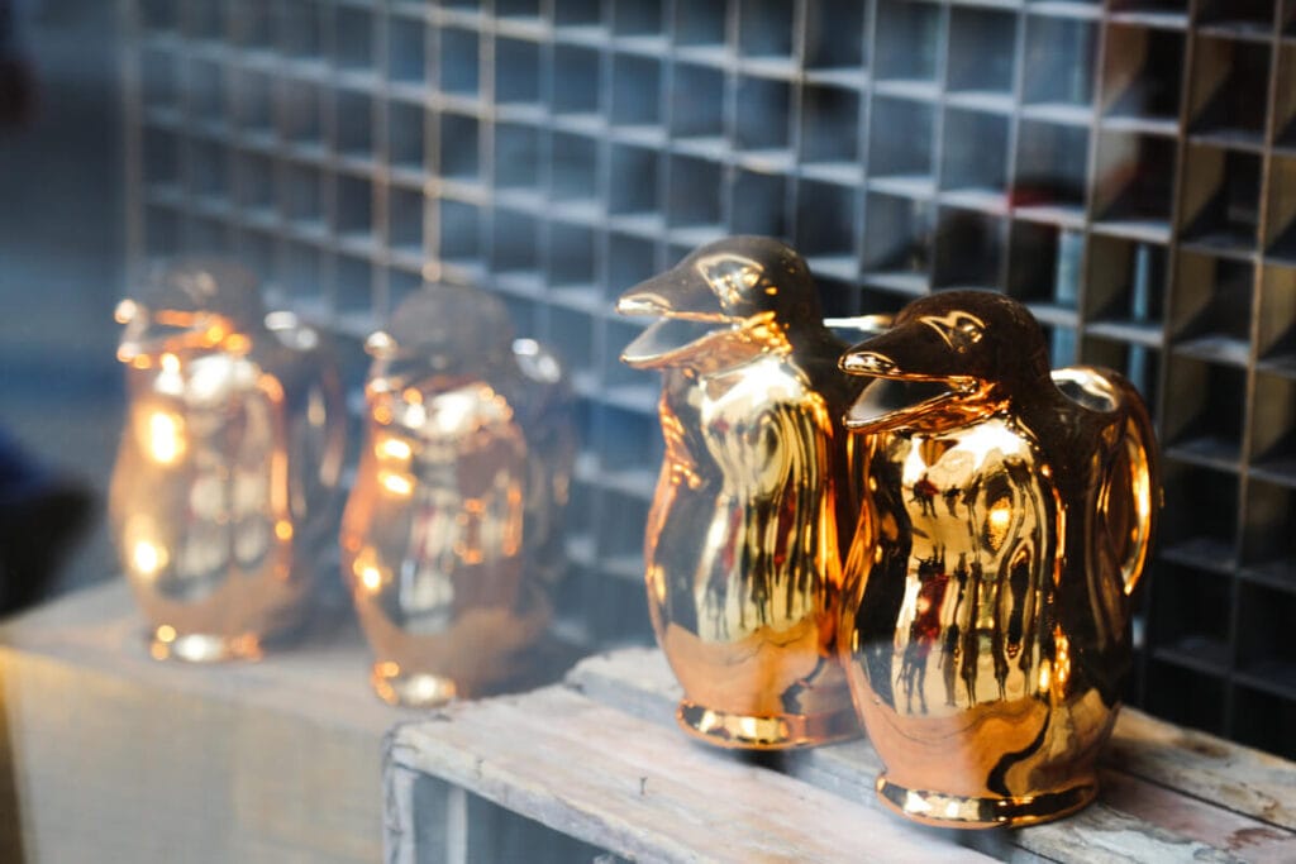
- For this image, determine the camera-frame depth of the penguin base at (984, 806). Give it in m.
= 1.12
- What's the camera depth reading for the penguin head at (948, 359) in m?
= 1.08
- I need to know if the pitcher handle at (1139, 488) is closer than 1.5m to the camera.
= Yes.
